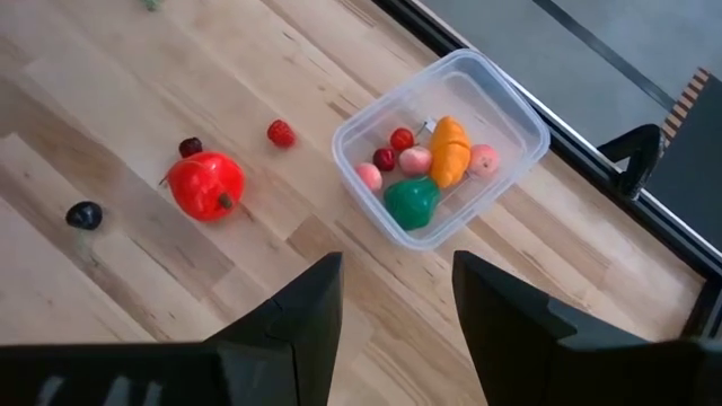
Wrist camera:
Which side of the dark blue berry seen at column 84, row 214 do I put my fingers on to slide it closer to the gripper, left or right, in the camera view?
Left
Were this image turned on its side counterclockwise, would the dark blue berry seen at column 84, row 214 be shown below or above the red tomato seen at column 205, row 187?
Below
Would the red tomato seen at column 205, row 187 have to move leftward in the picture to reach its centre?
No
Coming at the small red berry seen at column 282, row 134 from the side nearest the gripper: is that from the left or right in the image?
Right
